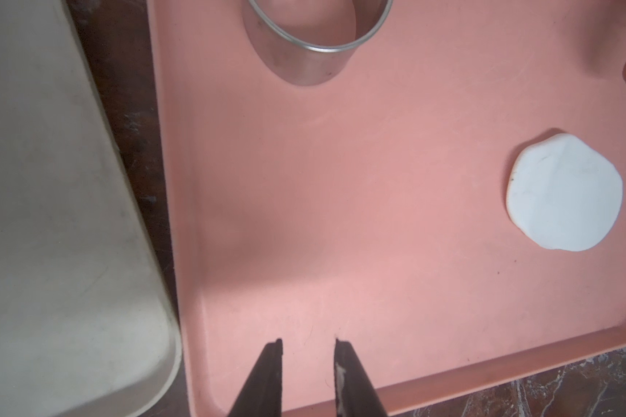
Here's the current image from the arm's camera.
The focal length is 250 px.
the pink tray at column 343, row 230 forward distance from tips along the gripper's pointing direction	6.7 centimetres.
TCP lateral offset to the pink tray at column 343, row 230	2.2 centimetres right.
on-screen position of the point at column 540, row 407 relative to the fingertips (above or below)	Below.
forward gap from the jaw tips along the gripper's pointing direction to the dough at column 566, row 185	11.0 centimetres.
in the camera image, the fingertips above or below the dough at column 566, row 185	Below.
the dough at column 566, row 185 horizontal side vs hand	Right.
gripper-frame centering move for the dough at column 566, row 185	19.4 centimetres right; 2.5 centimetres up.
